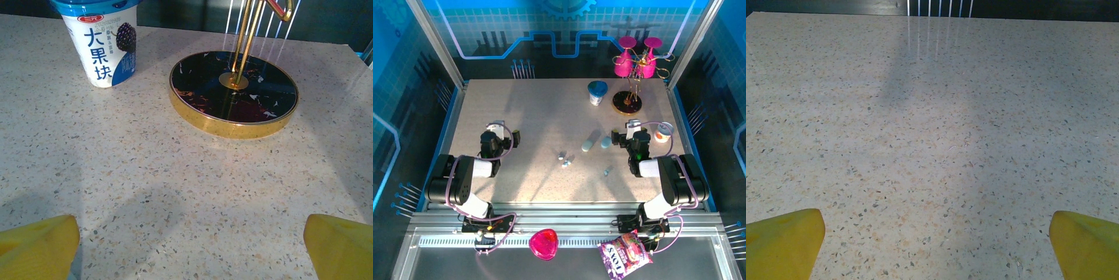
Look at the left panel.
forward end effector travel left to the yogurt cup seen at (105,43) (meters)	0.190
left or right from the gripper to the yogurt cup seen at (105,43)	left
